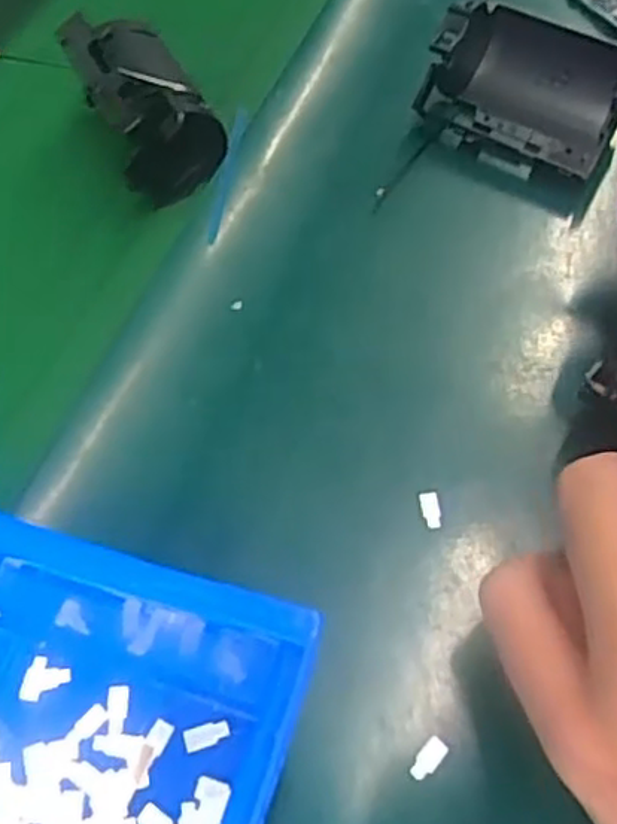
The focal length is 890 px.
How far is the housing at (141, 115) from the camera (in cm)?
34.6
